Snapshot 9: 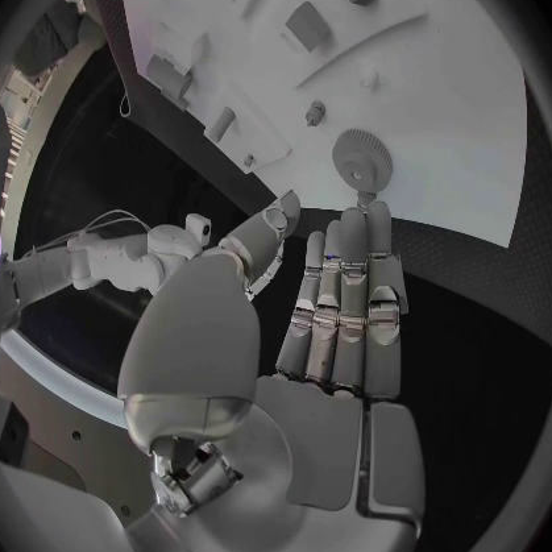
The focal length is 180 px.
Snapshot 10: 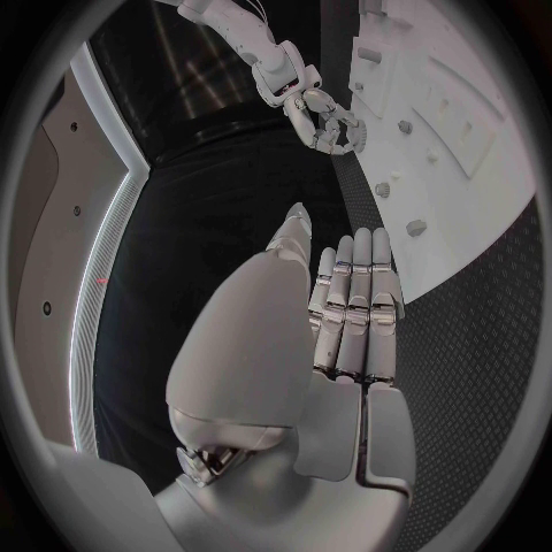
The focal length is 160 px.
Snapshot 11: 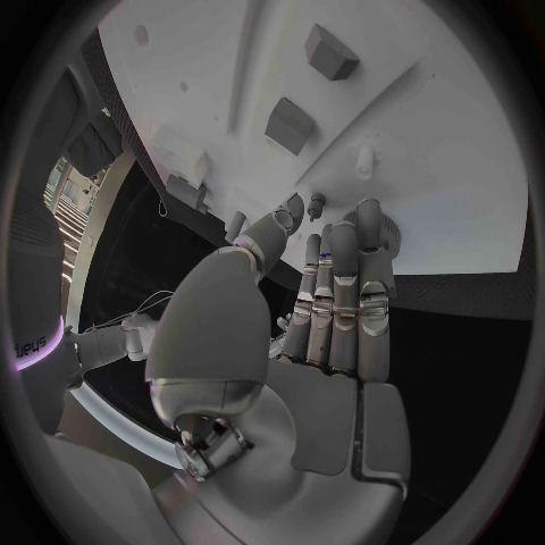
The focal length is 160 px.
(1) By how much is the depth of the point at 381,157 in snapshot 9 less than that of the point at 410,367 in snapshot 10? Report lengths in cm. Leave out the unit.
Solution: 5.8
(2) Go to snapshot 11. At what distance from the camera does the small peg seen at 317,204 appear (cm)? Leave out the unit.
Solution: 12.8
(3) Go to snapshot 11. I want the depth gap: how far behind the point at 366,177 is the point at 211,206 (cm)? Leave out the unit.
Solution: 18.7
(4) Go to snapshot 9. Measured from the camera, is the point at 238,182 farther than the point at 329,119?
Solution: yes
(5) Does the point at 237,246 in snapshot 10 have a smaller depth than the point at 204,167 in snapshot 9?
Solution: no
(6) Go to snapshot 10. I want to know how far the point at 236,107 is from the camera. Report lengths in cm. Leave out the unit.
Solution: 101.0
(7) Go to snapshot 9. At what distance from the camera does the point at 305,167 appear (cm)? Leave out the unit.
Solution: 23.9
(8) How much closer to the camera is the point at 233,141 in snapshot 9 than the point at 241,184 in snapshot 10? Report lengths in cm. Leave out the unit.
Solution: 78.5
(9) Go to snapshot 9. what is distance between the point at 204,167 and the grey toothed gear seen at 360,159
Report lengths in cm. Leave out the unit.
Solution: 45.5
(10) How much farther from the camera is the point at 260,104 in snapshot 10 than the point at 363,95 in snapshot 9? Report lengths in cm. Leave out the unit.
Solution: 92.3
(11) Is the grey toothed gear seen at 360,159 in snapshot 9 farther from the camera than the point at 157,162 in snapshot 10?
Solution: no
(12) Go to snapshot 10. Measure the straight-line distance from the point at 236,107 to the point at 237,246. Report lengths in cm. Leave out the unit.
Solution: 103.5
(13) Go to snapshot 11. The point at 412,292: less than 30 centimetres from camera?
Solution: yes
